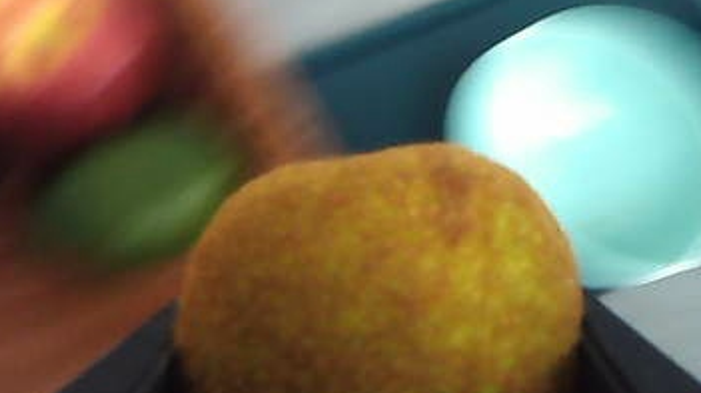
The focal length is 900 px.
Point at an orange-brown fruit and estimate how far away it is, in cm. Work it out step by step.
Location: (380, 314)
Endpoints: (182, 361), (574, 365)
Size in pixels = sqrt((574 - 182)**2 + (365 - 361)**2) = 392 px
Real size ~ 4.4 cm
Depth = focal length * real size / size in pixels = 900 * 4.4 / 392 = 10.1 cm
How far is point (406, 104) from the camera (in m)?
0.44
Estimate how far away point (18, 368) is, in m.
0.35
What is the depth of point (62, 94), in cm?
33.7
